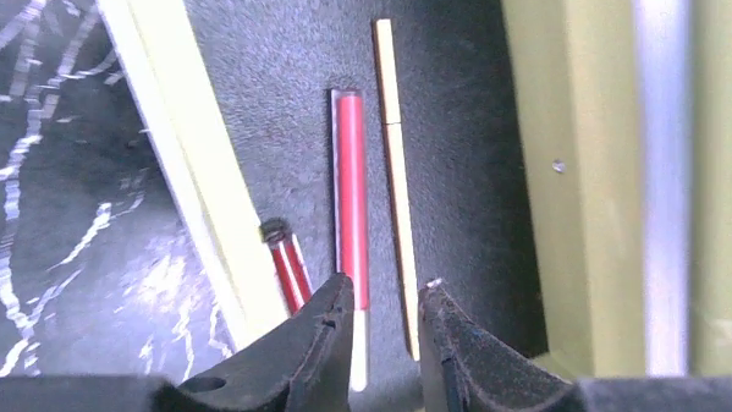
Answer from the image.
Please say if the dark-red pencil at pixel x=350, y=191 is on the left or right of the tool. The answer is left.
Check whether the tan pencil at pixel x=395, y=172 sits less than 20 cm away from the jaw tips. Reply YES or NO. YES
How far is the dark-red pencil at pixel x=350, y=191 beyond where the jaws currently end, along the gripper axis, in cm? Something like 6.5 cm.
